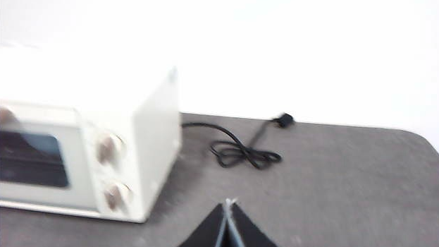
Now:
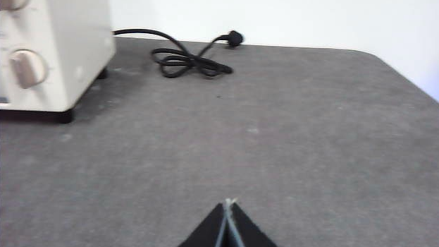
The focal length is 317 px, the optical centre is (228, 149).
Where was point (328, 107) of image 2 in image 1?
[370, 212]
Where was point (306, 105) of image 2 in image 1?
[348, 208]
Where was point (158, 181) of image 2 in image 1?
out of view
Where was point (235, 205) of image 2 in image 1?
on the gripper
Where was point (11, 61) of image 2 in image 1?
[107, 193]
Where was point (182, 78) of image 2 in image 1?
[235, 168]
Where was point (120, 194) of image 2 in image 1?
out of view
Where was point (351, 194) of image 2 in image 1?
out of view
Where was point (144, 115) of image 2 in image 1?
[202, 216]
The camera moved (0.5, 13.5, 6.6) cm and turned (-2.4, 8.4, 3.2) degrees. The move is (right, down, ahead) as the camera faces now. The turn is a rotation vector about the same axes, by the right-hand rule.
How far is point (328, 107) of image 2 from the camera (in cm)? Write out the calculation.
Match in image 1: (370, 212)
Lens distortion: small
Without the rotation = (370, 212) rotated by (2.4, -8.4, -3.2) degrees = (319, 189)
Shift in y = 189 − 107 = 82 px
Pixels from centre = 189 − 149 = 40 px
Depth = (focal length × move down − pixels from centre × move ahead) / shift = (317 × 13.5 − 40 × 6.6) / 82 = (4279.5 − 264) / 82 = 4015.5 / 82 = 49.0 cm
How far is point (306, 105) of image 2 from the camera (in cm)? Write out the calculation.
Match in image 1: (348, 208)
Lens distortion: small
Without the rotation = (348, 208) rotated by (2.4, -8.4, -3.2) degrees = (299, 187)
Shift in y = 187 − 105 = 82 px
Pixels from centre = 187 − 149 = 38 px
Depth = (focal length × move down − pixels from centre × move ahead) / shift = (317 × 13.5 − 38 × 6.6) / 82 = (4279.5 − 250.8) / 82 = 4028.7 / 82 = 49.1 cm
